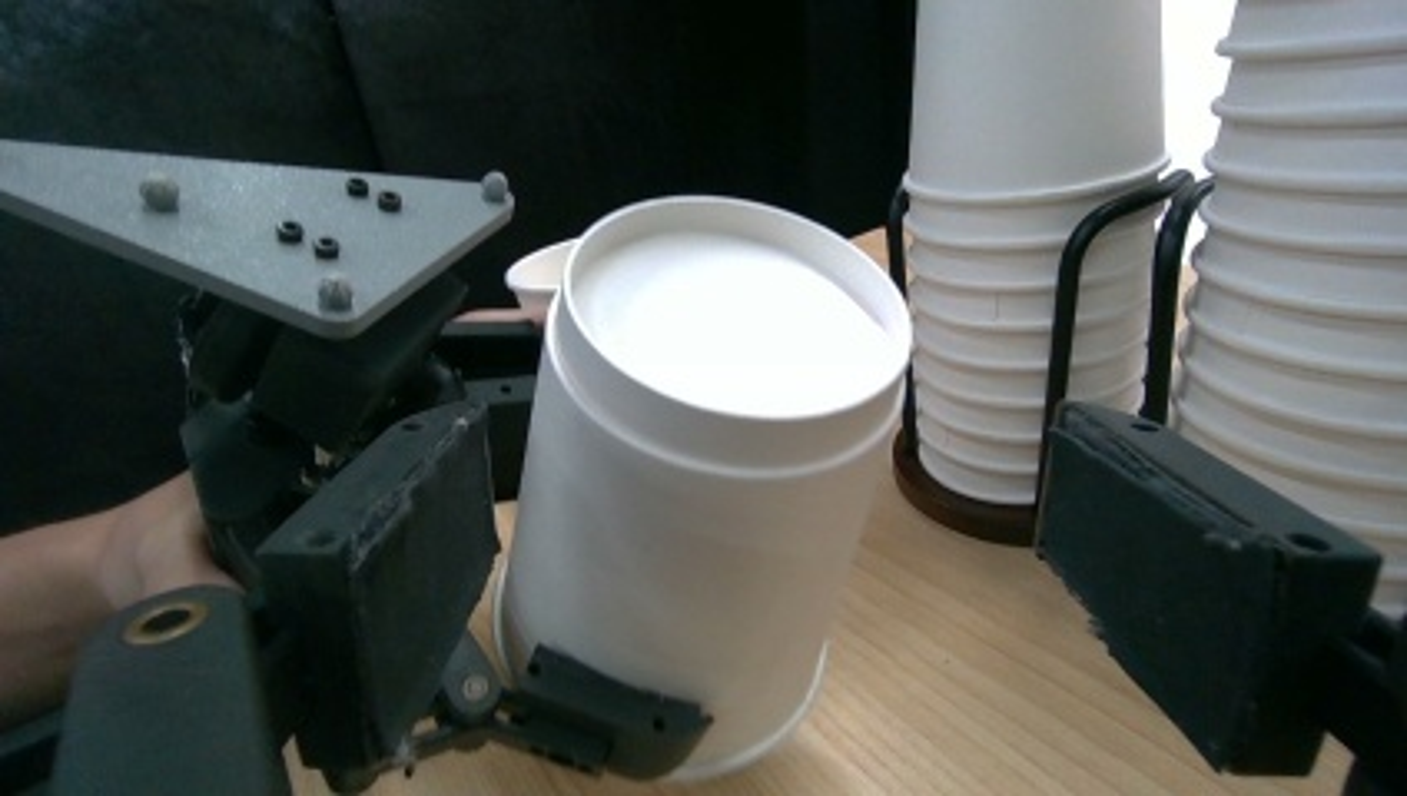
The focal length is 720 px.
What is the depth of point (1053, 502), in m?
0.091
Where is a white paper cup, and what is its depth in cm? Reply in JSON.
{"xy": [725, 353], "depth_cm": 11.9}
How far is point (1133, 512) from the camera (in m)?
0.077
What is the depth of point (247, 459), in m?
0.149
